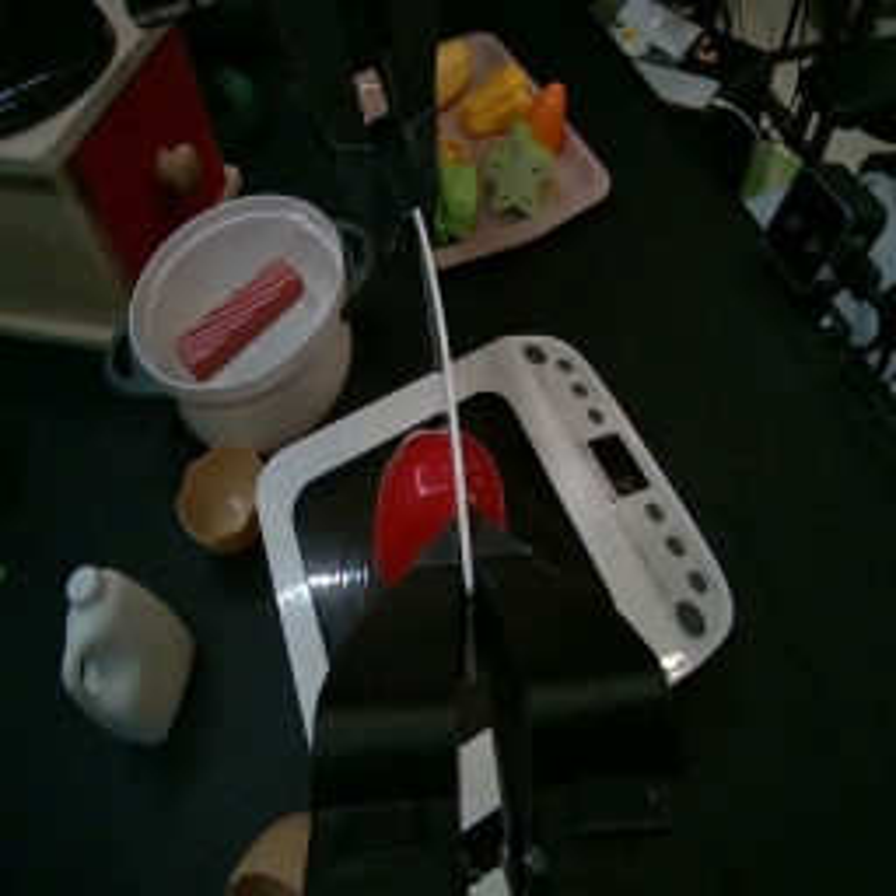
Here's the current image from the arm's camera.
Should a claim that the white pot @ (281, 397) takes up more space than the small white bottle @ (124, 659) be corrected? no
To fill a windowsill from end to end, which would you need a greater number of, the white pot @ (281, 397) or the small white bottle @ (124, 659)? the small white bottle
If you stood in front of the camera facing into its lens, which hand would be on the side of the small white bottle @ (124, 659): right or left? right
